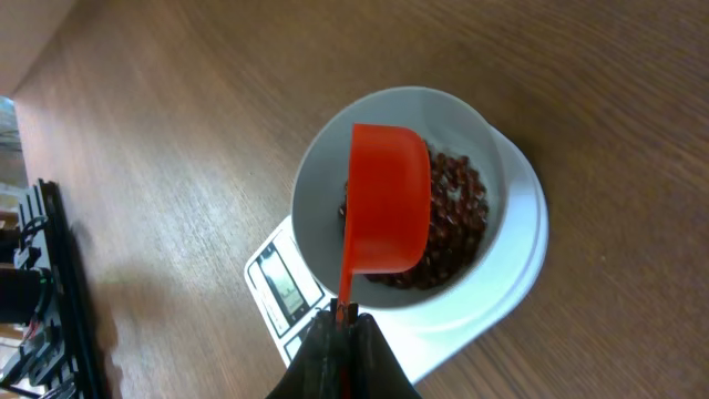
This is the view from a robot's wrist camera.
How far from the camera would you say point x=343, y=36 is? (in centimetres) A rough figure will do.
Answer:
Looks like 35 centimetres.
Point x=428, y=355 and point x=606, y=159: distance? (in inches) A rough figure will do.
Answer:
6 inches or so.
